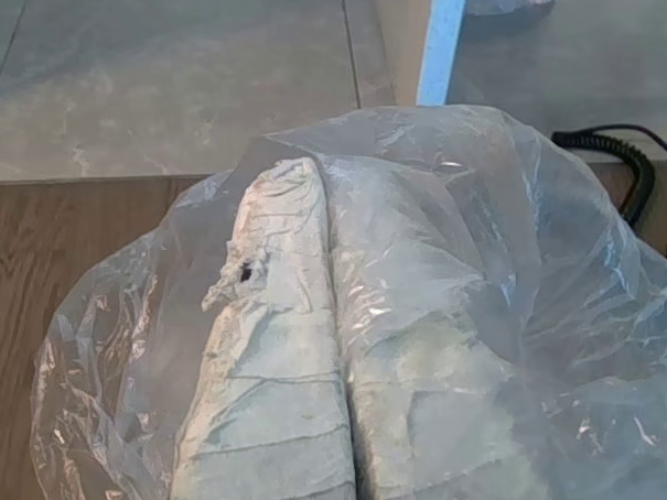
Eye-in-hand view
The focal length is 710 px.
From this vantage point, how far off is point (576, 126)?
Somewhere near 112.5 cm.
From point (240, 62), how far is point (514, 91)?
About 45.4 cm apart.
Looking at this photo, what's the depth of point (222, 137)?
Roughly 107.6 cm from the viewpoint.
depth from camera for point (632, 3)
I'd estimate 134.4 cm.
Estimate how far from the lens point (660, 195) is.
Around 105.0 cm.
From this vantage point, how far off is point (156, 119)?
It's 109.5 cm away.
